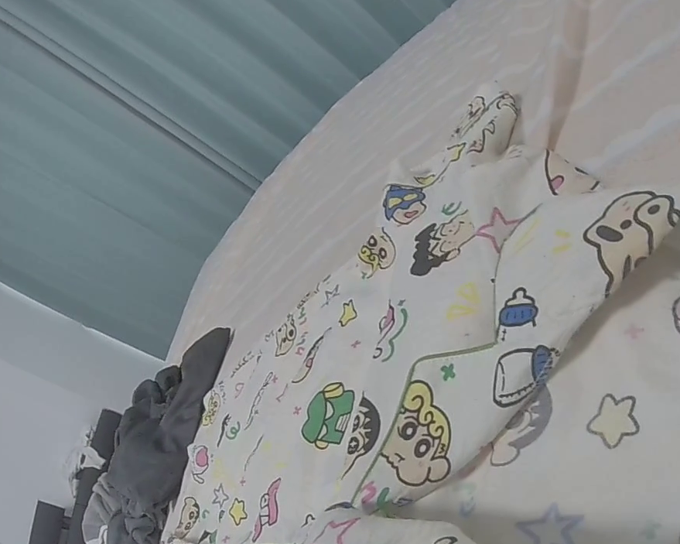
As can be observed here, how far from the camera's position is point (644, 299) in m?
0.131

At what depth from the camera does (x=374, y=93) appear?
0.924 m

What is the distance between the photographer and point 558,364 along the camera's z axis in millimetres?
148

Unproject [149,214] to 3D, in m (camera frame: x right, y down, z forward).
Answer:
(-0.939, -0.307, 2.063)

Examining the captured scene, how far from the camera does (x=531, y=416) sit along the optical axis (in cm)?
14.6

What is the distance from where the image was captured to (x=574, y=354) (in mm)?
144

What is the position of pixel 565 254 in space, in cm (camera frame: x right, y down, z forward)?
(9.1, -1.1, 15.1)

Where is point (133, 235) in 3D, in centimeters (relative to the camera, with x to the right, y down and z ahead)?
(-106.6, -22.3, 214.1)

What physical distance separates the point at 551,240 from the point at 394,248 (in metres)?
0.163

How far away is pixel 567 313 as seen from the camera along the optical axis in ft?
0.461

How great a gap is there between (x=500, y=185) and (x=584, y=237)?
2.65 inches

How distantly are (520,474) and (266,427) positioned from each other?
0.907 ft

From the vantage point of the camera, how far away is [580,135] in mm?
228

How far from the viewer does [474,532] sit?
5.37 inches

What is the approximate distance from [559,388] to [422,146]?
1.153 feet

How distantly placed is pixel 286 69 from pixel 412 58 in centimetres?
84.2

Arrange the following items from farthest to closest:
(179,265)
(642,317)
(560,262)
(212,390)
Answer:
(179,265), (212,390), (560,262), (642,317)

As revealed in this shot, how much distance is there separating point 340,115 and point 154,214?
4.385 feet

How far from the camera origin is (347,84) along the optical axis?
61.37 inches

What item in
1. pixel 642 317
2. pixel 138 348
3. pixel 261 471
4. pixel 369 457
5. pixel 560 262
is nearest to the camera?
pixel 642 317

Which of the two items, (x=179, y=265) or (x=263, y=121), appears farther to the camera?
(x=179, y=265)

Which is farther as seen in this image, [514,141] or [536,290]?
[514,141]

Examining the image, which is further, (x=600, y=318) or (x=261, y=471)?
(x=261, y=471)
